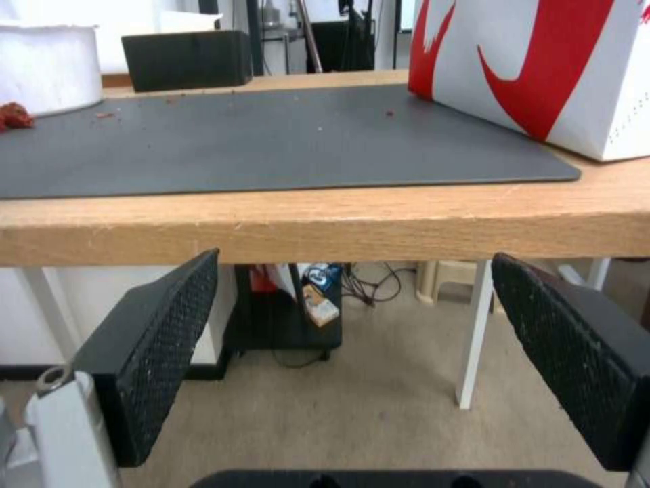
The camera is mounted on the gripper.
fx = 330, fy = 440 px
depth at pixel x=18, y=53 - 43.5 centimetres.
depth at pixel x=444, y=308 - 138.9 centimetres.
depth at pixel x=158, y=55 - 63.9 centimetres.
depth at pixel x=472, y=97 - 33.2 centimetres.
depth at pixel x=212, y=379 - 115.7 centimetres.
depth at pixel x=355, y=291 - 146.9 centimetres.
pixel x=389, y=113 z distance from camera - 37.7 centimetres.
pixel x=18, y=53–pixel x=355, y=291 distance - 121.2 centimetres.
